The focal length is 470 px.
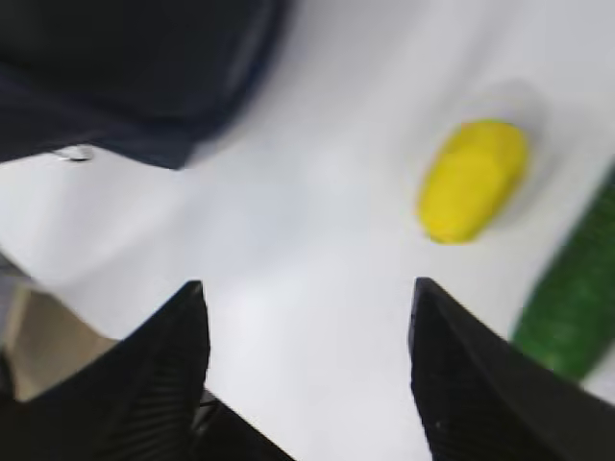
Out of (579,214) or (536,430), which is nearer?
(536,430)

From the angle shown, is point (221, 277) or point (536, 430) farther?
point (221, 277)

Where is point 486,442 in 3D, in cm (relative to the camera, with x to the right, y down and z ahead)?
(2.7, 3.5, 7.3)

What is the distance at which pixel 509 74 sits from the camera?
0.869ft

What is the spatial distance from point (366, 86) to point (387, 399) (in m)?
0.215

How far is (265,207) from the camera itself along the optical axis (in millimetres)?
399

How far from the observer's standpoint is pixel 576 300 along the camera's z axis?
0.213 metres

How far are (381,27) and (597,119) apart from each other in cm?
14.9

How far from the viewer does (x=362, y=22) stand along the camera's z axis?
1.087ft

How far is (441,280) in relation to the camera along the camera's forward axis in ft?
0.964

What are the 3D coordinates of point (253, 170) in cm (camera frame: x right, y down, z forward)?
(-4.9, -3.7, 40.8)

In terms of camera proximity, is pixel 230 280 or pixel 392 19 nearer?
pixel 392 19

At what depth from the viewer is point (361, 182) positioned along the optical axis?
0.333m

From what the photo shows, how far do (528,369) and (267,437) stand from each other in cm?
36.5

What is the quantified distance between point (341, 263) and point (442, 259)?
0.079 metres

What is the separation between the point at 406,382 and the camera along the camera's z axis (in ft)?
1.020

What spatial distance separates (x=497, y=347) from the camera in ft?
0.283

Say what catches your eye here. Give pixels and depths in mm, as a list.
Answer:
- lemon (472, 180): 231 mm
- cucumber (575, 306): 213 mm
